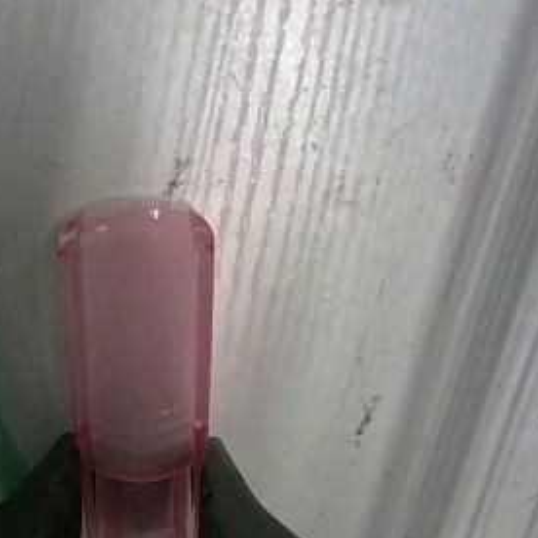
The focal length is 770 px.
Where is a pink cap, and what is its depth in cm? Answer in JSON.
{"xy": [137, 258], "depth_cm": 13.2}
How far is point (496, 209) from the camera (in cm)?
14.3
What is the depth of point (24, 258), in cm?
13.8
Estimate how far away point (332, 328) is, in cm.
14.7
